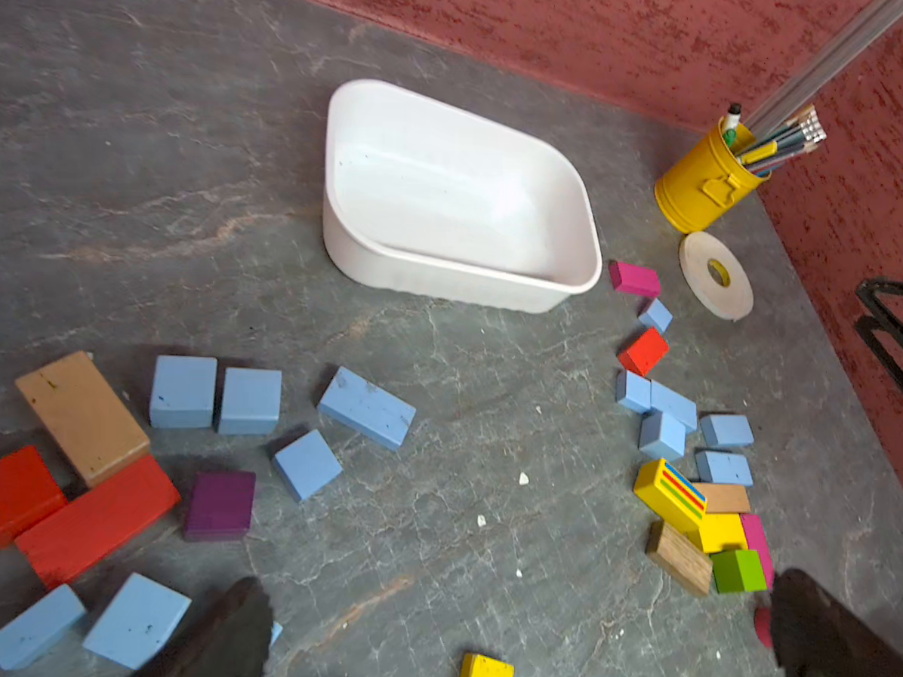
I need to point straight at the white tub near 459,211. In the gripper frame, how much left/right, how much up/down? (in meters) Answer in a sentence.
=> The alignment correction needed for the white tub near 459,211 in gripper coordinates is 0.059 m to the left and 0.054 m down.
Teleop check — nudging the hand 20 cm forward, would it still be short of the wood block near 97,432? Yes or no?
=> No
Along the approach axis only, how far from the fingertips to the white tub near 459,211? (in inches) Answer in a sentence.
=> The gripper's remaining advance to be level with the white tub near 459,211 is 16.3 in.
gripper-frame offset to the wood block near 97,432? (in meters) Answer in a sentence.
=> In the end effector's own frame, reaching the wood block near 97,432 takes a move of 0.212 m to the left, 0.078 m down and 0.139 m forward.
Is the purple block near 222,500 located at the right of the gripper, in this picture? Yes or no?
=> No
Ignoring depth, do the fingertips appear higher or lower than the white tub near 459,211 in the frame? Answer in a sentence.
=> The fingertips are lower in the frame.
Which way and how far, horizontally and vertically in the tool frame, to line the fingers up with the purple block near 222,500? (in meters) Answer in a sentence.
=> The in-plane displacement from the gripper axis to the purple block near 222,500 amounts to 0.158 m to the left and 0.118 m down.
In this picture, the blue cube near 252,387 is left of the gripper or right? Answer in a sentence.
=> In the photo, the blue cube near 252,387 is found to the left of the gripper.
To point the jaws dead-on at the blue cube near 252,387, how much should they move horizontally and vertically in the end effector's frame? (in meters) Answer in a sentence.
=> The alignment correction needed for the blue cube near 252,387 in gripper coordinates is 0.159 m to the left and 0.087 m down.
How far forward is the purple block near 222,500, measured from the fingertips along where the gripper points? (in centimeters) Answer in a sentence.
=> In the pointing direction, the distance still to close between the jaws and the purple block near 222,500 is 13.6 cm.
